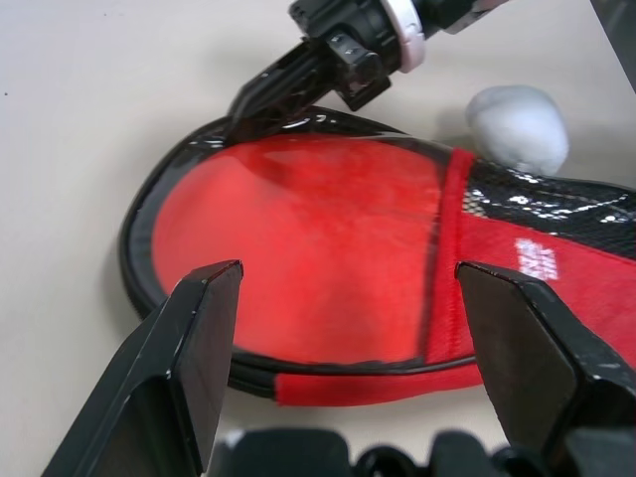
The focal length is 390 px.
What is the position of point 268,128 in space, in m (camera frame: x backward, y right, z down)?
(-0.228, -0.028, -0.065)

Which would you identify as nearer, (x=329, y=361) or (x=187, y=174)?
(x=329, y=361)

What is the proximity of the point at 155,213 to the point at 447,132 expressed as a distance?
7.49 inches

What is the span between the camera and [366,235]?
7.67 inches

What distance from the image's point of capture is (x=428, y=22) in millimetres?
214

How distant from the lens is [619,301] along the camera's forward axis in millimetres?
174

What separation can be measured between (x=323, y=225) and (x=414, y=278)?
0.171 ft

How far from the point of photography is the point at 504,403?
78mm

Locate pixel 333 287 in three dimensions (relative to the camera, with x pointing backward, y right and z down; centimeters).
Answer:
(-17.7, 0.7, 2.1)

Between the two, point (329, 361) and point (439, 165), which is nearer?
point (329, 361)

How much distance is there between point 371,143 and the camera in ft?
0.764

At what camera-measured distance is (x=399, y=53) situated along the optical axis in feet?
0.702

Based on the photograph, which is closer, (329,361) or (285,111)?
(329,361)

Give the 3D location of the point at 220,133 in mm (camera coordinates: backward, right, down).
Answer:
(-227, -57, -62)

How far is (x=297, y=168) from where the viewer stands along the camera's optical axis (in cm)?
22.0

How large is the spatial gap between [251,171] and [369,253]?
8.0 cm

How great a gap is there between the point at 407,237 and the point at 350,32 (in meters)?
0.110

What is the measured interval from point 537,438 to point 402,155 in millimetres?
180

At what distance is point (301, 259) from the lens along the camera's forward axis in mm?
186

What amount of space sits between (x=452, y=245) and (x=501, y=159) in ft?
0.287

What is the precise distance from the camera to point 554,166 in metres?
0.234
